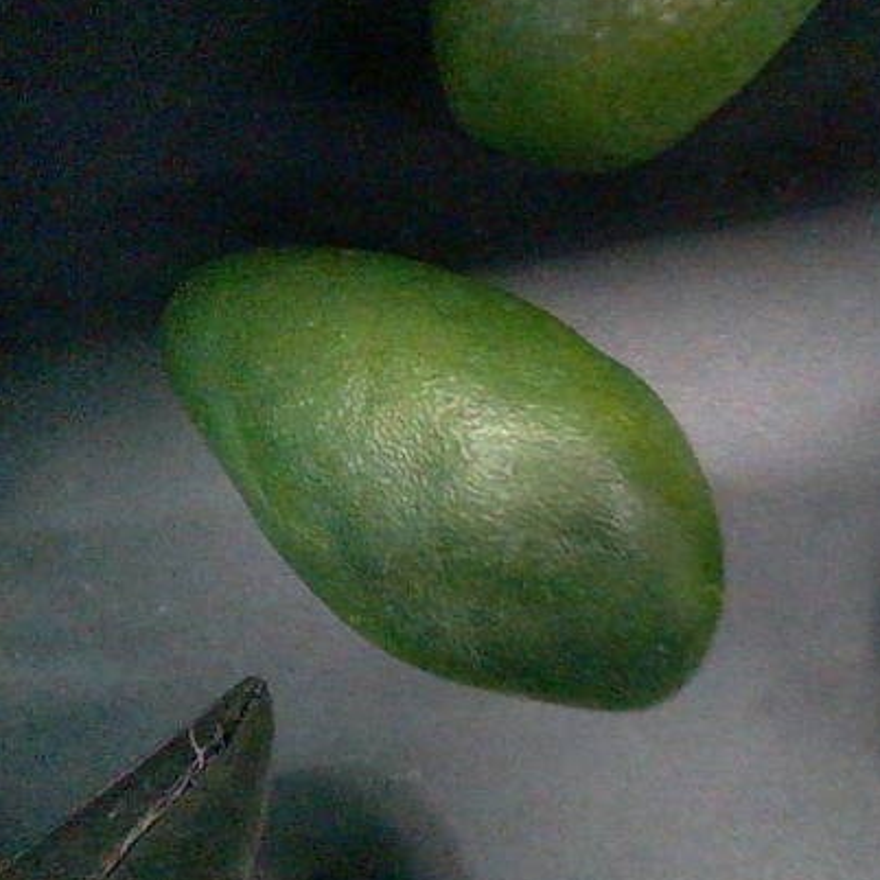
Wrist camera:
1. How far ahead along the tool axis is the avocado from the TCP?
2.3 cm
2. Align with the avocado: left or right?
left
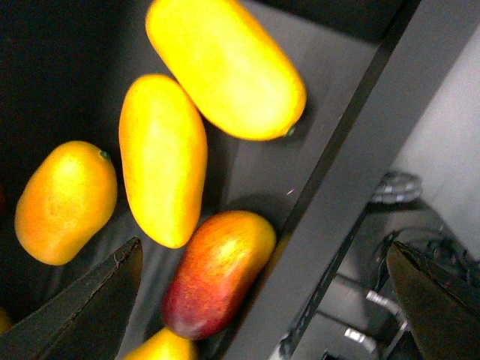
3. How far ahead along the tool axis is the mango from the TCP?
10.0 cm
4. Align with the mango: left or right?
left
